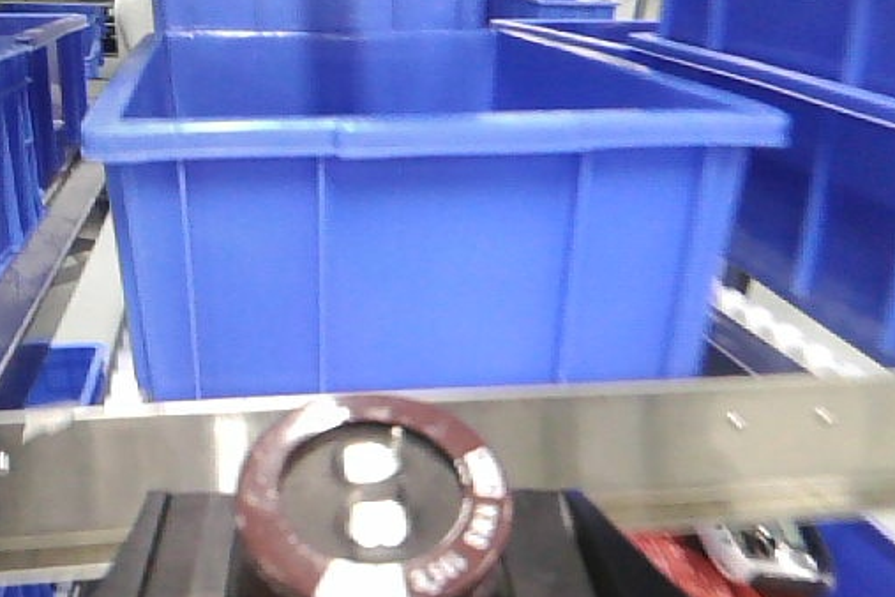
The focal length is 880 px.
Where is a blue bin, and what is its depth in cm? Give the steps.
Position in the image: (346, 218)
Opposite edges: (115, 219), (737, 192)
Size in the image = sqrt((737 - 115)^2 + (219 - 192)^2) = 623 px
Real size ≈ 32.6 cm
Depth = focal length * real size / size in the image = 880 * 32.6 / 623 = 46.0 cm
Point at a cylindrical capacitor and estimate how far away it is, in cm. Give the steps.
Position in the image: (376, 509)
Opposite edges: (242, 582), (495, 582)
Size in the image = 495 - 242 = 253 px
Real size ≈ 2.5 cm
Depth = focal length * real size / size in the image = 880 * 2.5 / 253 = 8.7 cm
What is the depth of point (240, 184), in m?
0.421
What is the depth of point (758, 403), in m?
0.510
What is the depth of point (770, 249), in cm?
66.8
